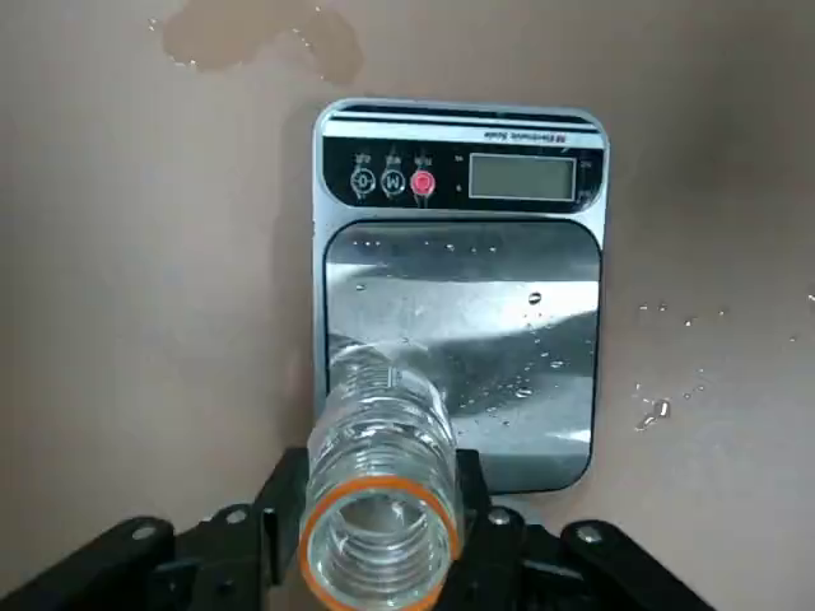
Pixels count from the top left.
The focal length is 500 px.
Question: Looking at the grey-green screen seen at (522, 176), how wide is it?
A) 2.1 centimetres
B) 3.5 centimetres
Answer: A) 2.1 centimetres

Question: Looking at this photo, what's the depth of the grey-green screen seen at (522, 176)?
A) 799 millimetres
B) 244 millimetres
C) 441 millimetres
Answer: B) 244 millimetres

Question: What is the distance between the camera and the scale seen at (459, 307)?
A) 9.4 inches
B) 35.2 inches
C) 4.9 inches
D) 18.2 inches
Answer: A) 9.4 inches

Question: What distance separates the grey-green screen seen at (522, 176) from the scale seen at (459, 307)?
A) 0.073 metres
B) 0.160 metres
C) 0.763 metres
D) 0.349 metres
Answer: A) 0.073 metres

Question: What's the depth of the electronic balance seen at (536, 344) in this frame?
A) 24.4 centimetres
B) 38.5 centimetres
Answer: A) 24.4 centimetres

